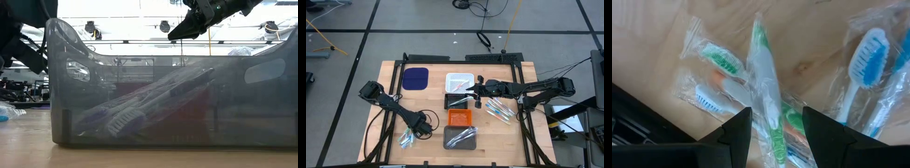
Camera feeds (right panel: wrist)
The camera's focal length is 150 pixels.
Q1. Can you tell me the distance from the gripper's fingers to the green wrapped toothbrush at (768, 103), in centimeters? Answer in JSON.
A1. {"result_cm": 1.1}

